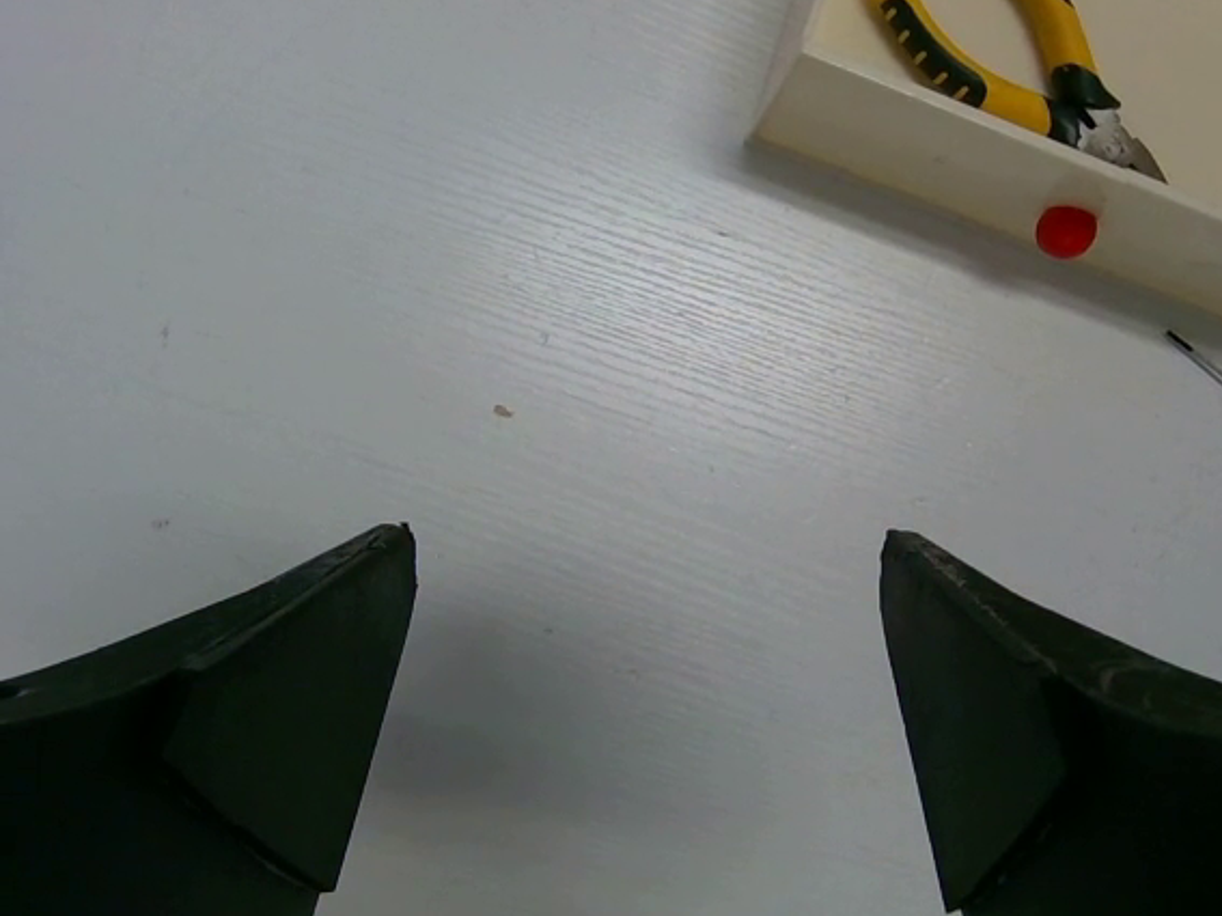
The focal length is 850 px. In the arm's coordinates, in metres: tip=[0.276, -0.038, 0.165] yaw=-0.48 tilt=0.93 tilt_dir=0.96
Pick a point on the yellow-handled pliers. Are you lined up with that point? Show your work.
Yellow-handled pliers: at (1080, 113)
Spot straight below the gripper: (586, 514)
Gap right in the image ≈ 0.178 m
Gap up in the image ≈ 0.147 m
Image right, in the arm's axes = (cos(yaw), sin(yaw)) = (cos(-0.48), sin(-0.48)) = (0.887, -0.462)
Image up, in the arm's axes = (-sin(yaw), cos(yaw)) = (0.462, 0.887)
Move = gap right * image right + gap up * image up = 0.178 * (0.887, -0.462) + 0.147 * (0.462, 0.887) = (0.226, 0.048) m
New position = tip + move = (0.276, -0.038) + (0.226, 0.048) = (0.502, 0.010) m
Length of the move = sqrt(0.226^2 + 0.048^2) = 0.231 m
Lined up (within 0.02 m)? 0.231 >= 0.02, so no
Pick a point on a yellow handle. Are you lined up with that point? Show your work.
Yellow handle: at (955, 74)
Spot straight below the gripper: (586, 514)
Gap right in the image ≈ 0.128 m
Gap up in the image ≈ 0.157 m
Image right, in the arm's axes = (cos(yaw), sin(yaw)) = (cos(-0.48), sin(-0.48)) = (0.887, -0.462)
Image up, in the arm's axes = (-sin(yaw), cos(yaw)) = (0.462, 0.887)
Move = gap right * image right + gap up * image up = 0.128 * (0.887, -0.462) + 0.157 * (0.462, 0.887) = (0.186, 0.080) m
New position = tip + move = (0.276, -0.038) + (0.186, 0.080) = (0.462, 0.042) m
Length of the move = sqrt(0.186^2 + 0.080^2) = 0.202 m
Lined up (within 0.02 m)? 0.202 >= 0.02, so no
